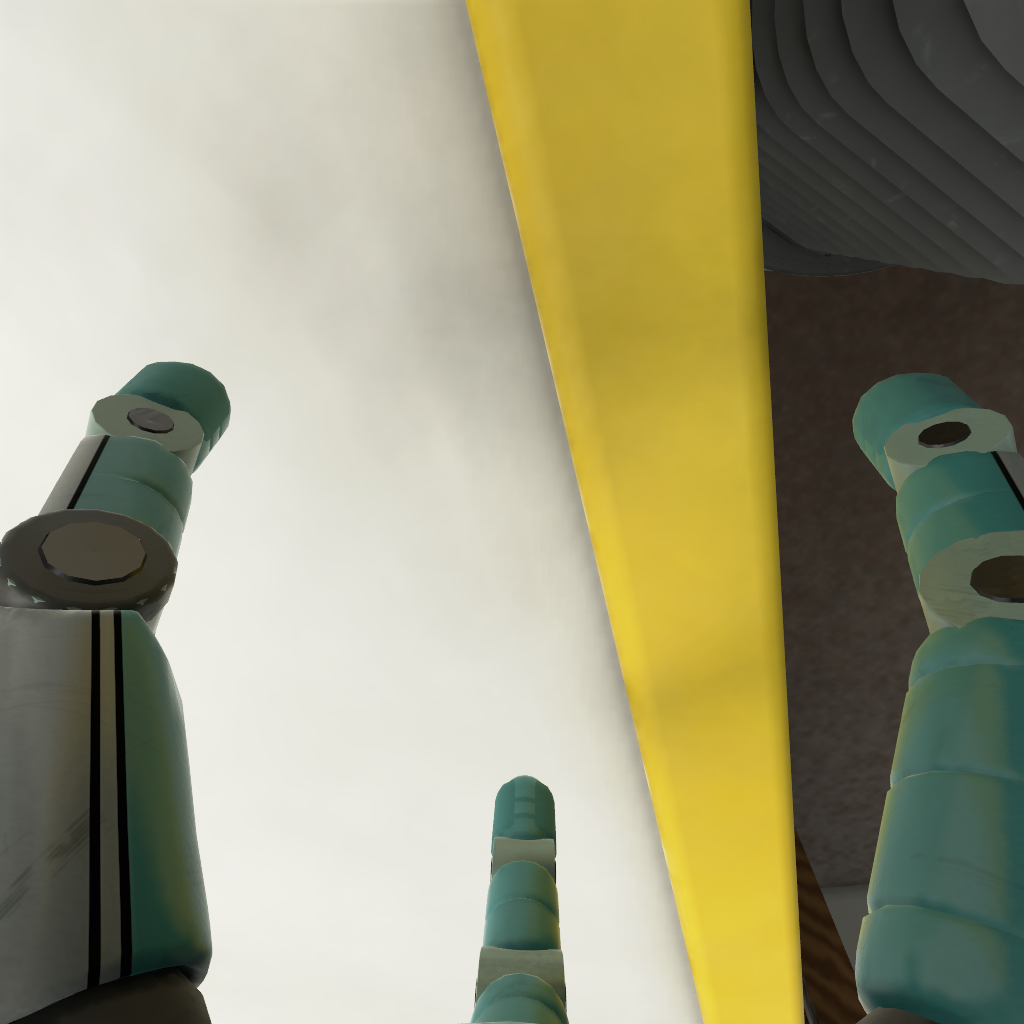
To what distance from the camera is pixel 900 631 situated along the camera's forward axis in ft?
3.980

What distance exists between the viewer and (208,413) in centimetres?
10.7

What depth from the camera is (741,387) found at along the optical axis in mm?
141

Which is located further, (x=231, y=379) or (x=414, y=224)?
(x=231, y=379)

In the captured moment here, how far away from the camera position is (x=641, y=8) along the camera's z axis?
0.352 feet

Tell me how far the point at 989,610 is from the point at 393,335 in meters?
0.151

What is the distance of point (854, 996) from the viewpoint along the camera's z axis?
31.10 inches

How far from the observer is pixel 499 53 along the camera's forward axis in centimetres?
11.3

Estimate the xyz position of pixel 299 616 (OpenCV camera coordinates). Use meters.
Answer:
(-0.083, 0.041, 0.221)

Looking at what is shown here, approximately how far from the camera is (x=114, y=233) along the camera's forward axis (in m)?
0.158

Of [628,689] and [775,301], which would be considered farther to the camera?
[775,301]

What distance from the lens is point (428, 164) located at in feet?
0.481

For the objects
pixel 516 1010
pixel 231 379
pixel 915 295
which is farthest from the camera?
pixel 915 295

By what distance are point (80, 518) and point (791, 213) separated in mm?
646

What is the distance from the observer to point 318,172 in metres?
0.149

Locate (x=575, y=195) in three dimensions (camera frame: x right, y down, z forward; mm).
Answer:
(14, -69, 122)

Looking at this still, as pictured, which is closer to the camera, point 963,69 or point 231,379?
point 231,379

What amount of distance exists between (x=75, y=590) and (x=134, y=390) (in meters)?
0.050

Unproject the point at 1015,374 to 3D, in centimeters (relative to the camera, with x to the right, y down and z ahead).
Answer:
(84.5, -23.1, 94.9)

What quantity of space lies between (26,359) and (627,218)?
0.185 metres

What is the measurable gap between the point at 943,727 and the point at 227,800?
313mm

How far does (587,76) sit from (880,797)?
1.850m

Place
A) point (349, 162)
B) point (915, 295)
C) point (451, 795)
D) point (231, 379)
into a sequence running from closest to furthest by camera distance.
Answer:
1. point (349, 162)
2. point (231, 379)
3. point (451, 795)
4. point (915, 295)
